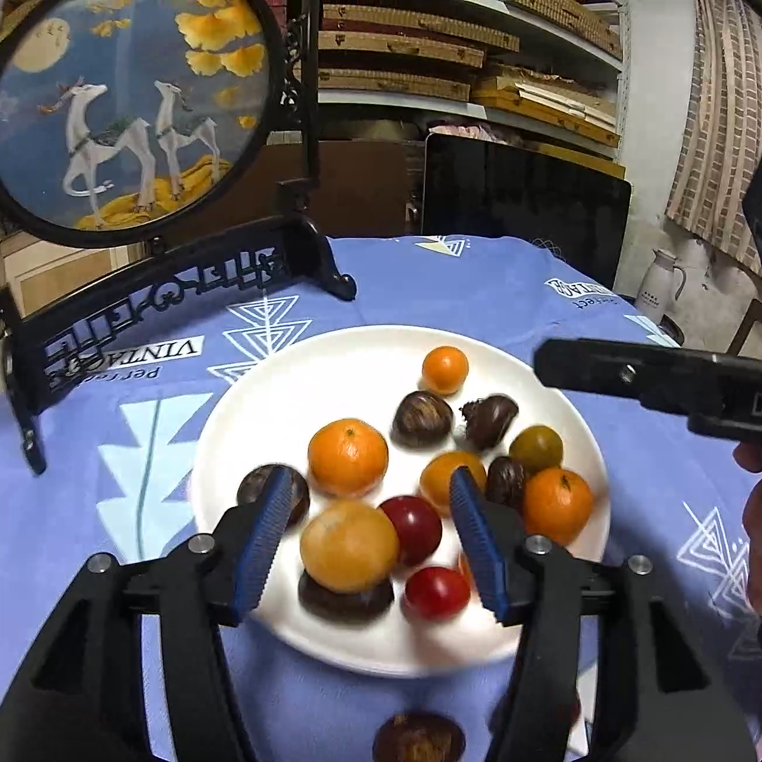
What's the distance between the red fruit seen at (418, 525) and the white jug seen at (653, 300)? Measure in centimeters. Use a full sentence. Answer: Measured point to point, the red fruit seen at (418, 525) and the white jug seen at (653, 300) are 145.4 cm apart.
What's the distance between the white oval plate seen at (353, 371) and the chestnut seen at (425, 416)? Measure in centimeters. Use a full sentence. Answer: Measured point to point, the white oval plate seen at (353, 371) and the chestnut seen at (425, 416) are 8.0 cm apart.
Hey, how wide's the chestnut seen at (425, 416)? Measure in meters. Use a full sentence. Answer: The chestnut seen at (425, 416) measures 0.038 m across.
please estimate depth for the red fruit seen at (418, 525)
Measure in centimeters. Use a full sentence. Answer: The red fruit seen at (418, 525) sits 16.3 cm from the camera.
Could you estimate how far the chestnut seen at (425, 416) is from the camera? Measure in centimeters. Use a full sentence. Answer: Along the camera's viewing axis, the chestnut seen at (425, 416) is 23.1 cm out.
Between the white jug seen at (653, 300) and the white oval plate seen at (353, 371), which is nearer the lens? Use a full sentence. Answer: Of the white oval plate seen at (353, 371) and the white jug seen at (653, 300), the camera is closer to the white oval plate.
